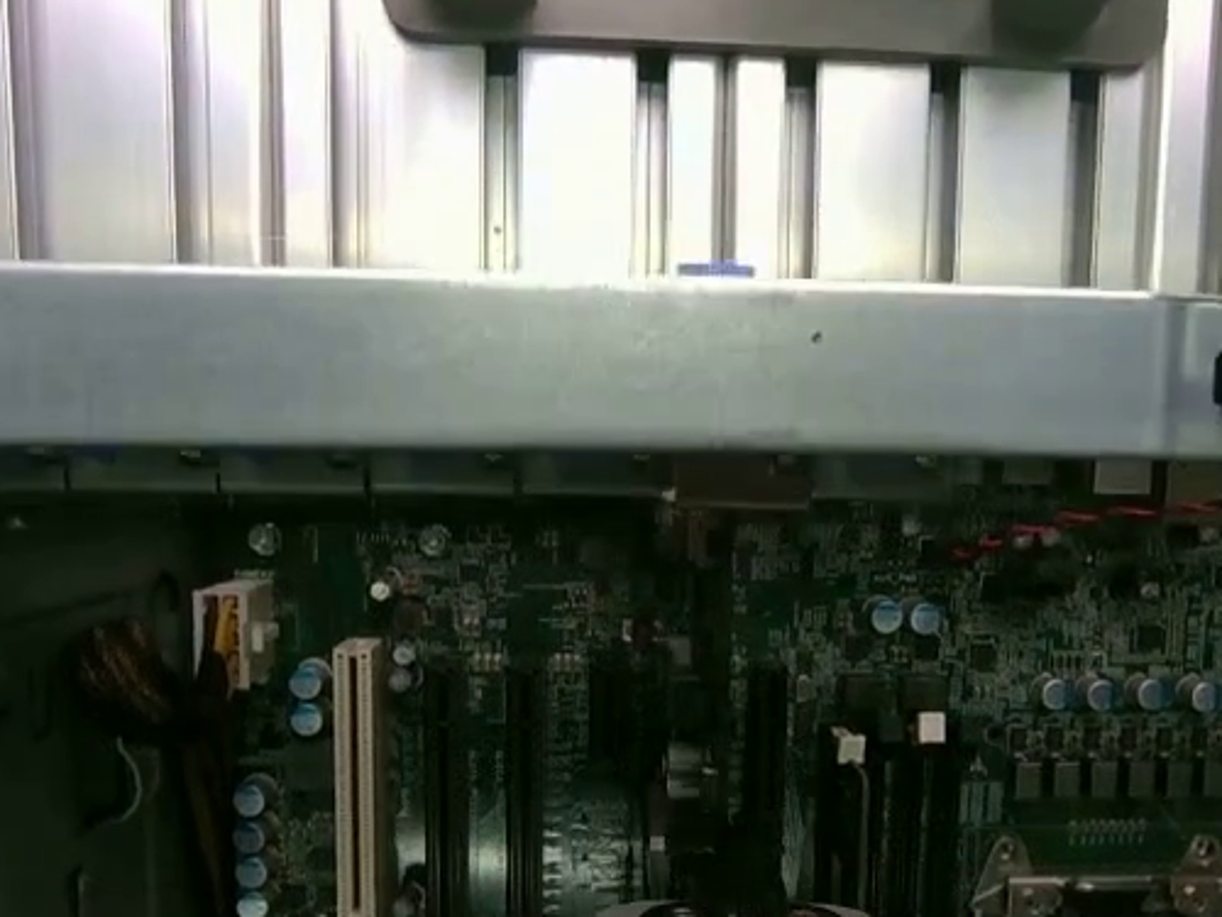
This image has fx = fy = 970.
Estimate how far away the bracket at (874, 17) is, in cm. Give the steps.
Physical size ≈ 20.9 cm
Endpoints: (389, 17), (1167, 17)
Apparent size = 1167 - 389 = 778 px
Distance = focal length × physical size / apparent size = 970 × 20.9 / 778 = 26.1 cm
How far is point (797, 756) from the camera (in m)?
0.252
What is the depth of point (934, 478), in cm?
13.9
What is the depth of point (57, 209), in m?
0.245
